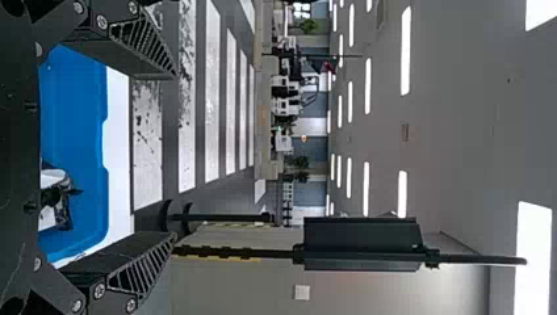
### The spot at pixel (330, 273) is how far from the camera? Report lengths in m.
2.412

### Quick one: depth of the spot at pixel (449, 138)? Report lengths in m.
2.985

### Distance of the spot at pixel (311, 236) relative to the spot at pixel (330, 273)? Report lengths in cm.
87.3

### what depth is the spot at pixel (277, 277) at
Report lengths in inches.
96.5

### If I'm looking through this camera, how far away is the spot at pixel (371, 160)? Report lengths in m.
6.251

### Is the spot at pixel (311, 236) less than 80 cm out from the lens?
nope

